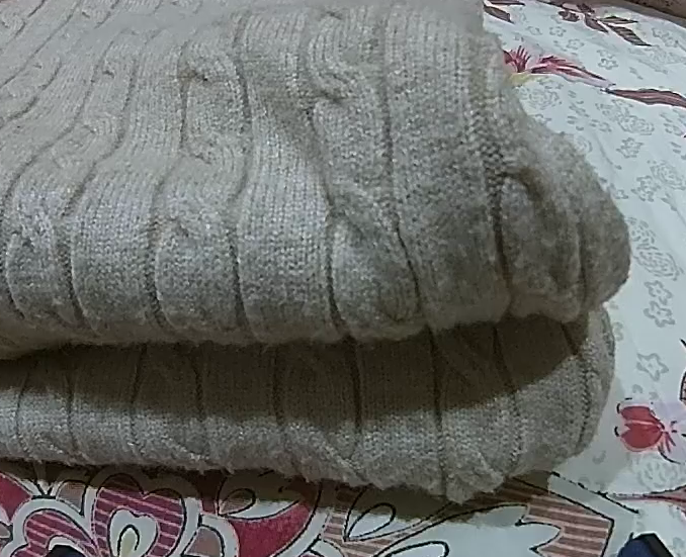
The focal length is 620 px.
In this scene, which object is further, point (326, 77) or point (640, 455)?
point (640, 455)

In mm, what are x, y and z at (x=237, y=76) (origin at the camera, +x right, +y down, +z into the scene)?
(-18, -36, 105)

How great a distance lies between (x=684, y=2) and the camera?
0.278m

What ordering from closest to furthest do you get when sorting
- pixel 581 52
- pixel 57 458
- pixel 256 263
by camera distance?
pixel 256 263 < pixel 57 458 < pixel 581 52

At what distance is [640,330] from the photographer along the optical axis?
0.470ft

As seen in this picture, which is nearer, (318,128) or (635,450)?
(318,128)

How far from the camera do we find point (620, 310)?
0.484 feet

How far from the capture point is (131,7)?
0.552 ft

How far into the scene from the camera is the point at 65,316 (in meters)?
0.100

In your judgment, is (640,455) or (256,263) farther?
(640,455)

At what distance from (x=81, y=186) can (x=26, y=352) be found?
0.127 feet

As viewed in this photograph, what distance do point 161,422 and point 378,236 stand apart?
2.14 inches

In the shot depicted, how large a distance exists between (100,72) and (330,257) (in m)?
0.081

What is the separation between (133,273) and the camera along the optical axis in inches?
3.72

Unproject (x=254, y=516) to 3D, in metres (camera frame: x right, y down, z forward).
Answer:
(-0.018, 0.047, 0.117)

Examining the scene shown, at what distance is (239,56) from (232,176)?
0.025 m

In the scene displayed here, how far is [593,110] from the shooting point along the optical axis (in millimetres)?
215

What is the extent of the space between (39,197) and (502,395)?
0.088m

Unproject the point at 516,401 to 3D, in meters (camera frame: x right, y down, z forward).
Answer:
(0.030, 0.021, 0.103)

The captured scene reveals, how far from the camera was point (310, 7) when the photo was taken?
112mm

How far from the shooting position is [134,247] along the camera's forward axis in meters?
0.095

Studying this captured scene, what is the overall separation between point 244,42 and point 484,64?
4.3 centimetres

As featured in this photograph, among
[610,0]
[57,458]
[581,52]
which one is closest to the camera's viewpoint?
[57,458]
